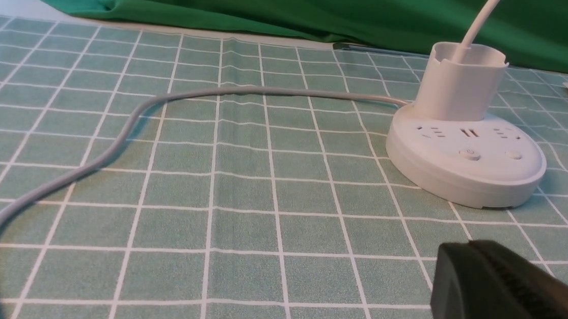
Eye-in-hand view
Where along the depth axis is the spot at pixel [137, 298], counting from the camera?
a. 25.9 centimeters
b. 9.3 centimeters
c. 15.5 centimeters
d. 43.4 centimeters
a
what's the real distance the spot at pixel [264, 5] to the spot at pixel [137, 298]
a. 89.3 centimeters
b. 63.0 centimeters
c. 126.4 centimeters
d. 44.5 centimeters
d
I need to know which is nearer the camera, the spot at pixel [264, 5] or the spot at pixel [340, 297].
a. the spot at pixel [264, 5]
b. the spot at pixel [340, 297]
b
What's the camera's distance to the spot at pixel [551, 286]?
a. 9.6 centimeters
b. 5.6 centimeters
a
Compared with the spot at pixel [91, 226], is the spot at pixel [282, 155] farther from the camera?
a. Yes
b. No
a
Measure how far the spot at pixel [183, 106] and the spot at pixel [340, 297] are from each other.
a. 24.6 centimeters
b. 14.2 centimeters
a
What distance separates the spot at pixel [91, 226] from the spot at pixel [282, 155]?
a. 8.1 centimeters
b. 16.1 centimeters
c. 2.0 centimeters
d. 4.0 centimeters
b
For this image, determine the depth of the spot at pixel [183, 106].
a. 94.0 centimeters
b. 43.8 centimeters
b
